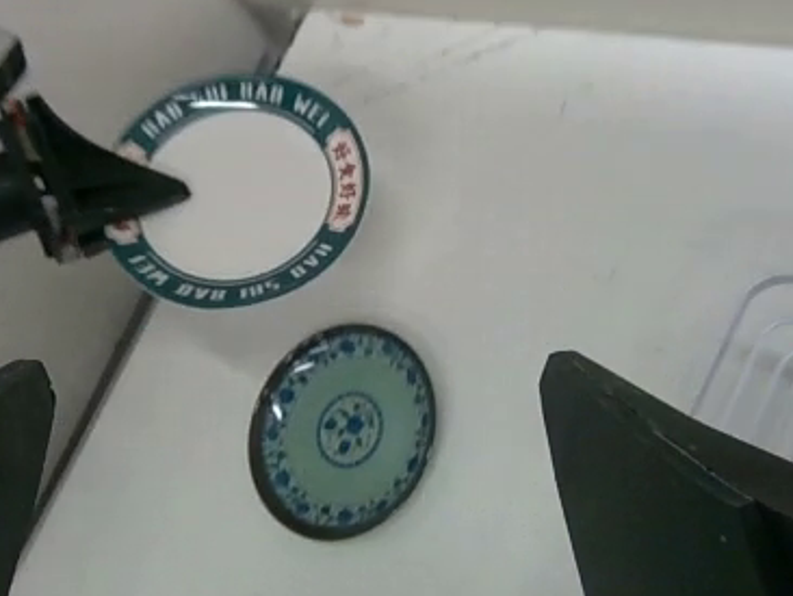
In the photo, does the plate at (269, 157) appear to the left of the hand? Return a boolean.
True
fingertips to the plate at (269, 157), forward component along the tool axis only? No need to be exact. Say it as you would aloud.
Thirty-five centimetres.
